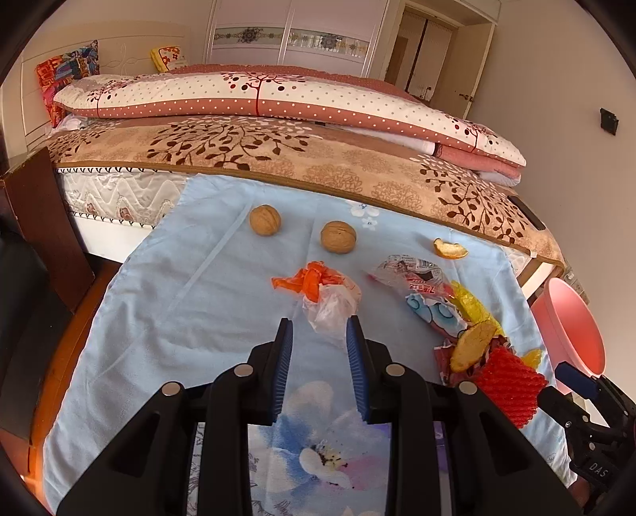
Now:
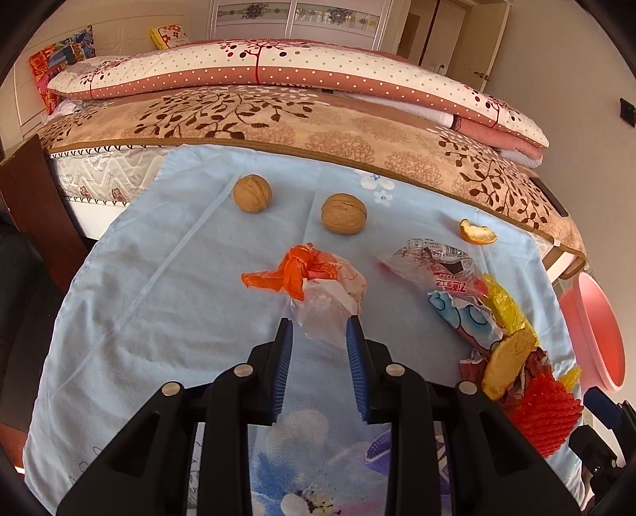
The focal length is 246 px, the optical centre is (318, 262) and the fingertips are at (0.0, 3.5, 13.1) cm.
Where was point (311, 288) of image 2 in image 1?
[326, 289]
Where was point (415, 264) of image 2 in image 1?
[394, 273]
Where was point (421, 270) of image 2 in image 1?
[398, 278]
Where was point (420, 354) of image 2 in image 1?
[403, 344]
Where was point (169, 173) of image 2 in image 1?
[190, 199]
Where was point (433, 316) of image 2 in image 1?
[411, 314]
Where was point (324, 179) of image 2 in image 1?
[321, 208]
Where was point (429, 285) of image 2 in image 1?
[406, 290]
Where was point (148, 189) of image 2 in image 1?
[173, 212]
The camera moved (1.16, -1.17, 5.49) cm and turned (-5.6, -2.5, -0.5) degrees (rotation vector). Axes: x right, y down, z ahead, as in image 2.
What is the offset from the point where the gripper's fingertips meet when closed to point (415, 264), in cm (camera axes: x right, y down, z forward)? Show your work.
Match in image 1: (394, 273)
Lens distortion: small
Without the rotation = (394, 273) rotated by (5.6, 2.5, 0.5) degrees = (406, 250)
Shift in y = 250 - 264 = -14 px
Pixels from centre = 250 - 262 = -12 px
Depth = (focal length × move down - pixels from centre × move ahead) / shift = (246 × (-1.17) - (-12) × 5.49) / (-14) = (-287.82 - (-65.88)) / (-14) = -221.94 / (-14) = 15.9 cm
Right of the camera ≈ 6.6 cm
Down from the camera ≈ 0.2 cm
Offset = (right, down, depth) - fingertips = (6.6, 0.2, 15.9) - (0.0, 3.5, 13.1) = (6.6, -3.3, 2.8) cm
If I closed now, would that point be between the fingertips? no
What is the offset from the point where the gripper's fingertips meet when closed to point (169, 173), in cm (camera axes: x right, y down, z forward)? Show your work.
Match in image 1: (190, 199)
Lens distortion: too large to triangulate
Estimated depth ≈ 21.8 cm
Right of the camera ≈ -16.3 cm
Down from the camera ≈ -9.7 cm
Offset = (right, down, depth) - fingertips = (-16.3, -9.7, 21.8) - (0.0, 3.5, 13.1) = (-16.3, -13.2, 8.7) cm
If I closed now, would that point be between the fingertips? no
